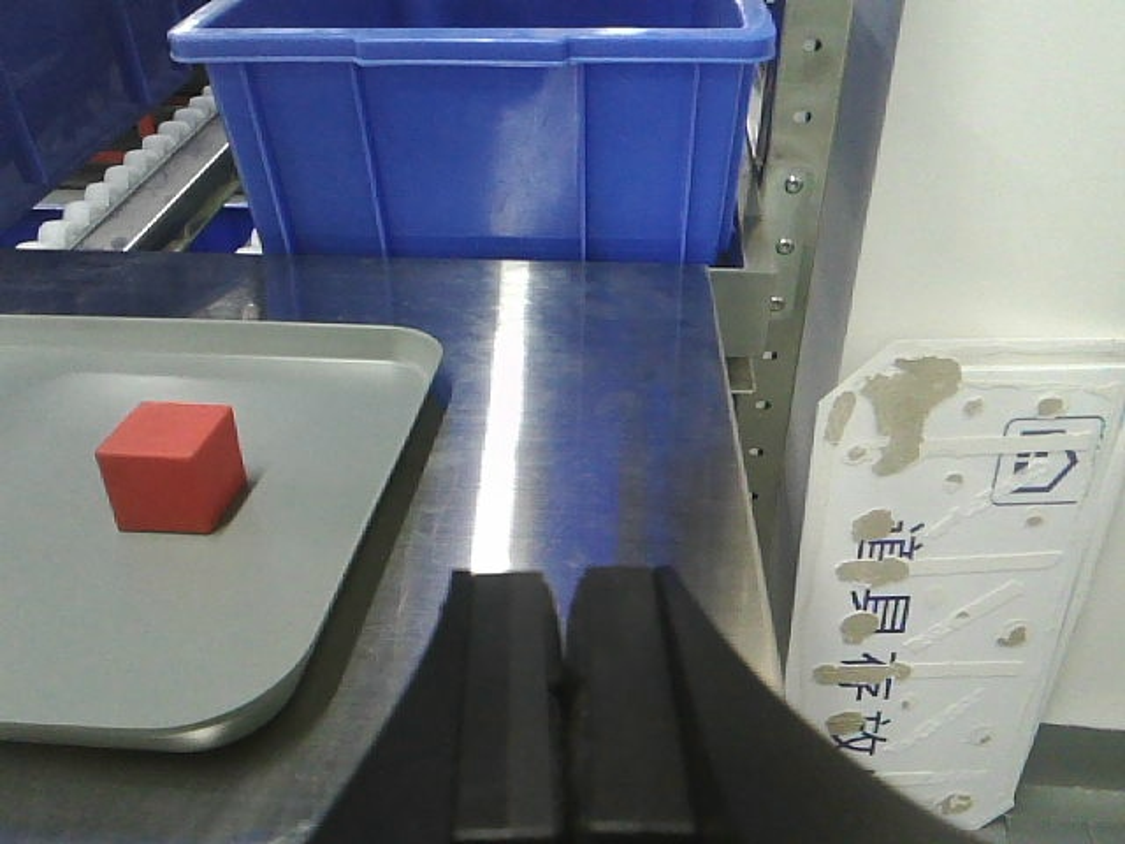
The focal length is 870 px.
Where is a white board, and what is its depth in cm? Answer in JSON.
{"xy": [957, 561], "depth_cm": 88.3}
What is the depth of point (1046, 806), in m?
1.059
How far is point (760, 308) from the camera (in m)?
0.592
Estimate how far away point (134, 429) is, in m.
0.319
